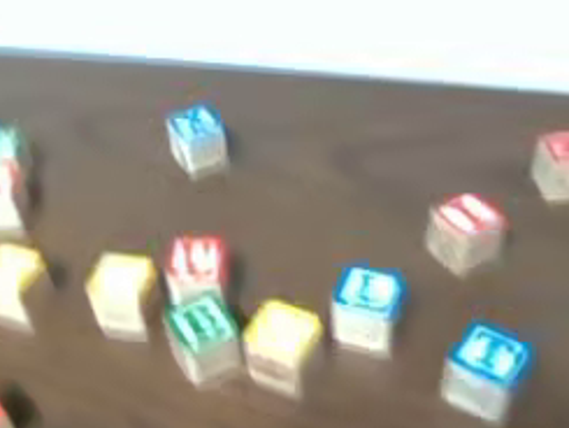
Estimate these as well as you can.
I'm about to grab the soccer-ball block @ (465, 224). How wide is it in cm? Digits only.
4.4
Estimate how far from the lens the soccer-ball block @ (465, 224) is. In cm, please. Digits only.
41.0
